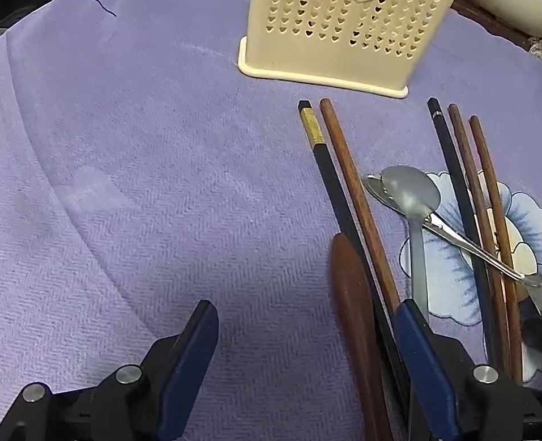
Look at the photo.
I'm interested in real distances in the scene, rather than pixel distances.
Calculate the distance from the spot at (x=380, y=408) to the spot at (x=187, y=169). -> About 13.9 centimeters
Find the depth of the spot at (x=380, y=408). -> About 11.2 centimeters
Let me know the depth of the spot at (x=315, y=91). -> About 22.8 centimeters
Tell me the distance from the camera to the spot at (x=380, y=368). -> About 12.4 centimeters
